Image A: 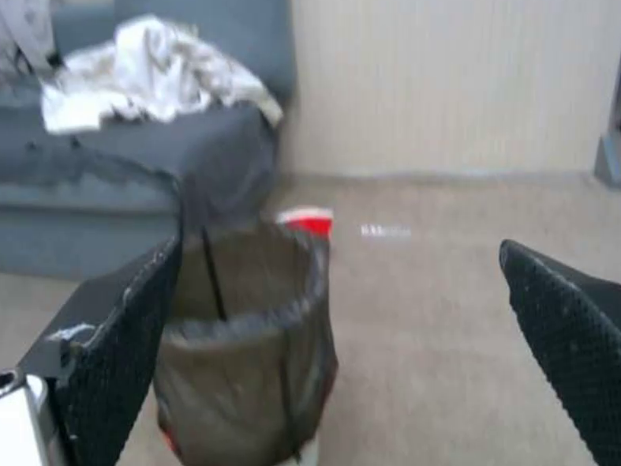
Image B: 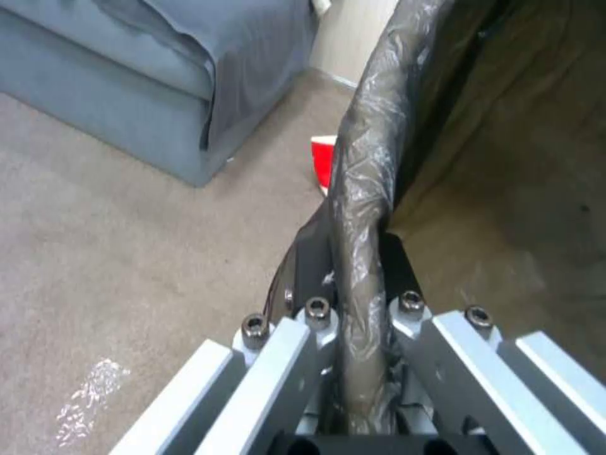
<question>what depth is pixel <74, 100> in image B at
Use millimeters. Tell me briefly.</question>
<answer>Estimated at 656 mm.</answer>
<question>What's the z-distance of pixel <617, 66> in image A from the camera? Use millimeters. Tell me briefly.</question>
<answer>It's 1301 mm away.</answer>
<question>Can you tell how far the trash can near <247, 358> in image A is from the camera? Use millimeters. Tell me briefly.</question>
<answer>Depth: 394 mm.</answer>
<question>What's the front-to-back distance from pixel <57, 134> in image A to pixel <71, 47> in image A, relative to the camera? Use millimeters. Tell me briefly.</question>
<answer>486 mm.</answer>
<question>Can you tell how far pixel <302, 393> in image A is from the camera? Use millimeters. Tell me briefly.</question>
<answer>It's roughly 461 mm from the lens.</answer>
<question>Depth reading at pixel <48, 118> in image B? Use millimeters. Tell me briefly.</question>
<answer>701 mm from the camera.</answer>
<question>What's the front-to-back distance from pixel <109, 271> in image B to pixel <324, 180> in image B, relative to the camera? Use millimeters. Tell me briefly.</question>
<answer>Just about 242 mm.</answer>
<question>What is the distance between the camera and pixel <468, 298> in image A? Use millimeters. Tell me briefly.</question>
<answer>Pixel <468, 298> in image A sits about 882 mm away.</answer>
